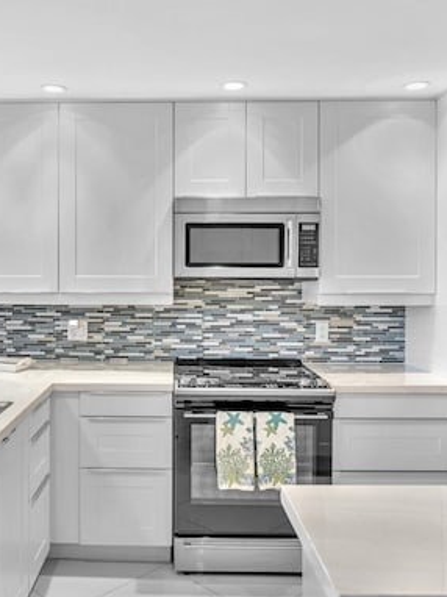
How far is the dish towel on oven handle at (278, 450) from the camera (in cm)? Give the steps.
Opposite edges: (274, 411), (276, 489)
Real size ≈ 35.5 cm
Size in the image = √((276 − 274)² + (489 − 411)²) = 78 px
Focal length ≈ 640 px
Distance = focal length × real size ÷ size in the image = 640 × 35.5 ÷ 78 = 291.3 cm
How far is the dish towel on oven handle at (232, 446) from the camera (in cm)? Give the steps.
Opposite edges: (234, 411), (235, 490)
Real size ≈ 35.9 cm
Size in the image = √((235 − 234)² + (490 − 411)²) = 79 px
Distance = focal length × real size ÷ size in the image = 640 × 35.9 ÷ 79 = 290.8 cm
